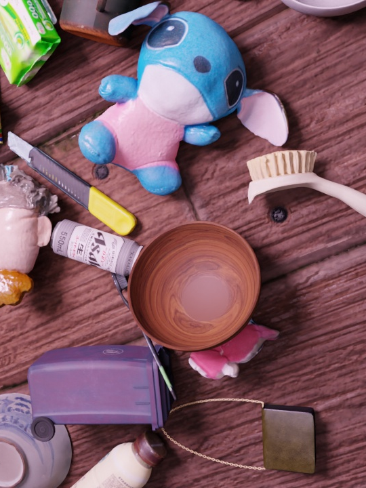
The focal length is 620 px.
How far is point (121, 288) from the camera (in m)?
0.69
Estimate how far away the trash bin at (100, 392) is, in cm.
73.8
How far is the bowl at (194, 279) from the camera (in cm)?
69.3
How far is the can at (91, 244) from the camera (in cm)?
74.3
